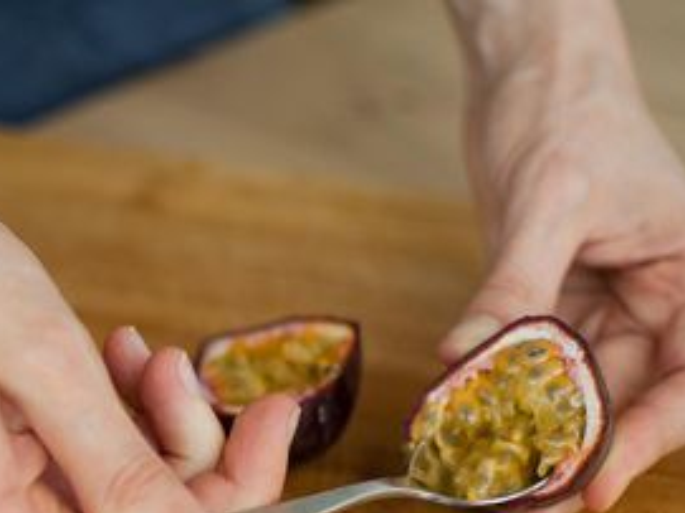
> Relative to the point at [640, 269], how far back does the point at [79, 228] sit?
3.8 inches
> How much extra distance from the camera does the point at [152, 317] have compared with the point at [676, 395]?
3.6 inches
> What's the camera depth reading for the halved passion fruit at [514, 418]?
22.6 inches
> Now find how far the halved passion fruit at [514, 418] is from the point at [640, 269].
3.1 inches
